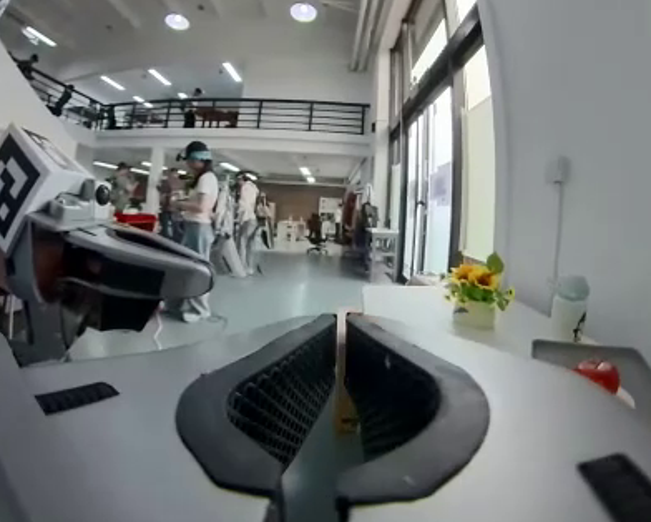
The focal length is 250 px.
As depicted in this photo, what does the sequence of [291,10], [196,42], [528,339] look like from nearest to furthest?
1. [528,339]
2. [291,10]
3. [196,42]

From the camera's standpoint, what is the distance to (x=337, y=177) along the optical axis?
5.206 meters

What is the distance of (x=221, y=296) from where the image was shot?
8.894 ft

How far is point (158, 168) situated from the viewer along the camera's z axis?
489.7cm

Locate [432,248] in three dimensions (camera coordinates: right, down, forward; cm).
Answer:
(113.2, -9.7, 255.5)

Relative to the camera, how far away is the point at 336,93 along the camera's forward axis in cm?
447.7

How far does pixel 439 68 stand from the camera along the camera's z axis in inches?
74.38

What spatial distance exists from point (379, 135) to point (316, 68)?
7.030 ft

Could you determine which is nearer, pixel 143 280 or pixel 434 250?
pixel 143 280

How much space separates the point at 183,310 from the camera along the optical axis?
6.626 feet

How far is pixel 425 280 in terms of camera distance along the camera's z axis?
1404 mm

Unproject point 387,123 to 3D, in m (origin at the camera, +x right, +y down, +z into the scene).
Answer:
(1.168, -2.497, 4.066)

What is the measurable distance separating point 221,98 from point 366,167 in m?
3.605

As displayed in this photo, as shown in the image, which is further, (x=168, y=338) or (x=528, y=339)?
(x=168, y=338)

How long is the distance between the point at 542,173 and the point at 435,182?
5.914 feet

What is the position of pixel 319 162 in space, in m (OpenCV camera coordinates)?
(-0.137, -2.079, 5.023)

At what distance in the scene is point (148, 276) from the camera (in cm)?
15.2

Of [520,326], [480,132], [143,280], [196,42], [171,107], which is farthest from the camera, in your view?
[171,107]

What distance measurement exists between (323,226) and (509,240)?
4274 mm

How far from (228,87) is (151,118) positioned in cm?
211.8

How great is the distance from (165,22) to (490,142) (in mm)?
7005

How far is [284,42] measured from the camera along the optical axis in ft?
13.117

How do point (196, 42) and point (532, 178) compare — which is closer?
point (532, 178)
